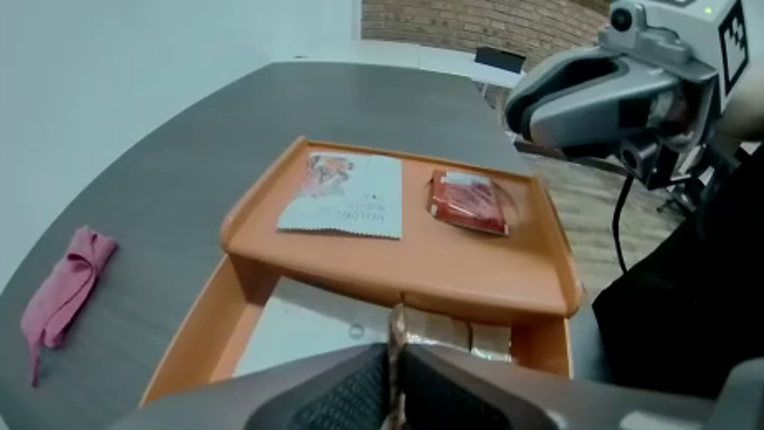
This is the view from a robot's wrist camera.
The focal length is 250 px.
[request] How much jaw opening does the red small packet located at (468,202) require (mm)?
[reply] My estimate is 57 mm.
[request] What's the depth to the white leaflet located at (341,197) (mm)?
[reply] It's about 178 mm away.
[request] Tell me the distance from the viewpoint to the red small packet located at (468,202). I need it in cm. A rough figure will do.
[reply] About 19 cm from the camera.
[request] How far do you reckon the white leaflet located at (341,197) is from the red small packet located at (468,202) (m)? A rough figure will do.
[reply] It's about 0.10 m.
